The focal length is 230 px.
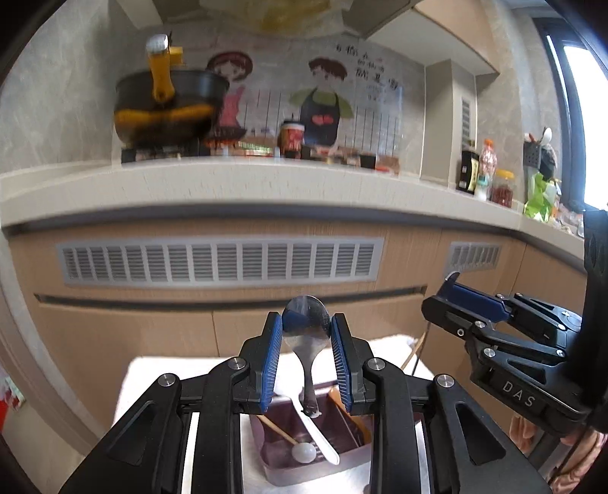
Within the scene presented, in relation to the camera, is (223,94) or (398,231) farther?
(223,94)

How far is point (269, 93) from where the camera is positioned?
2.353 feet

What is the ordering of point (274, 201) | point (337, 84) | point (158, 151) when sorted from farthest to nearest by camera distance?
point (337, 84) > point (158, 151) > point (274, 201)

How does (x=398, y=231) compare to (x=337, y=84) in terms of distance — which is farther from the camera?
(x=337, y=84)

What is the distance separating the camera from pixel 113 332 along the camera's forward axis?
313 mm

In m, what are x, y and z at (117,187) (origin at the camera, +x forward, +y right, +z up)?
(0.225, -0.247, 0.091)

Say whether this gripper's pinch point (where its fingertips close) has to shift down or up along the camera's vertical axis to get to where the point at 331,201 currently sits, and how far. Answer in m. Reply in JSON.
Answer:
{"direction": "up", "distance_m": 0.111}

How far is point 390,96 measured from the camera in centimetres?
82.5

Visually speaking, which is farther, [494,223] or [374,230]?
[494,223]

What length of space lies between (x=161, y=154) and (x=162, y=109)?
136mm

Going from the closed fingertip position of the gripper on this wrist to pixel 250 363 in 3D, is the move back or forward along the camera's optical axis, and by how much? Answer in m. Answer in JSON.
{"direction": "back", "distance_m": 0.051}

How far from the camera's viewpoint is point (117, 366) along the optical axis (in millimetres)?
336

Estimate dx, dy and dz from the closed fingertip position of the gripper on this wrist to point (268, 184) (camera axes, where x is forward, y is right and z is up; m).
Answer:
(0.156, -0.046, 0.127)

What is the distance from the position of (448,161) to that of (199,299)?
1047mm

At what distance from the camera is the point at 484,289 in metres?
0.574

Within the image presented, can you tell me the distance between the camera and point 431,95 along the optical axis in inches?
32.00

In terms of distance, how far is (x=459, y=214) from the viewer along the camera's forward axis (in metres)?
0.395

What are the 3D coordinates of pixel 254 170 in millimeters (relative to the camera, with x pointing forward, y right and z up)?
(274, -63, 109)

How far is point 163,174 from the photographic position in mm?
241

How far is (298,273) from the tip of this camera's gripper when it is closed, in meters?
0.241

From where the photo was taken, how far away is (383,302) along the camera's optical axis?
1.470 feet

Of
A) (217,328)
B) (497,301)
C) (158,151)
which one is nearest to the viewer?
(497,301)

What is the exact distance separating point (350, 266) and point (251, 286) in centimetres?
16.7

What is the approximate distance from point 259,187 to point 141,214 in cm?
17.8

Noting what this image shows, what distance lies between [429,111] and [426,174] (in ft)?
1.095

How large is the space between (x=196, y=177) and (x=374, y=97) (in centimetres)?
92.1

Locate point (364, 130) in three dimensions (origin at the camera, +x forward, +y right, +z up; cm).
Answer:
(86.2, 25.0, 53.2)
